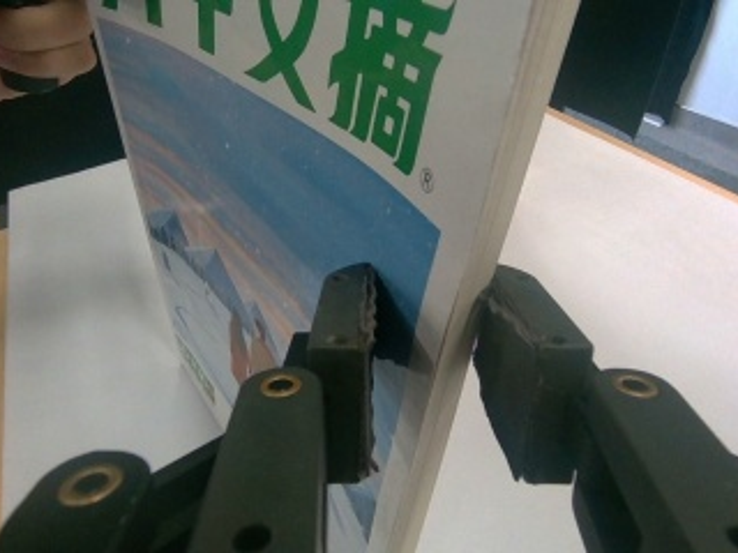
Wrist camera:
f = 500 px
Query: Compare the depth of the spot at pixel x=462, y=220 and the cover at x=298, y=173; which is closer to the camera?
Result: the spot at pixel x=462, y=220
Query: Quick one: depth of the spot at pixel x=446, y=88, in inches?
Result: Approximately 2.9 inches.
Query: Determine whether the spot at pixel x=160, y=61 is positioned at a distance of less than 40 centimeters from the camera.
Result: yep
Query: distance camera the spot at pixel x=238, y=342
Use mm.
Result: Approximately 200 millimeters.
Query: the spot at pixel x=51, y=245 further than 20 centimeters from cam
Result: yep
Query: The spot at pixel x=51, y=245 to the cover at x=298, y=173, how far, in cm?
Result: It comes to 38.3 centimeters.
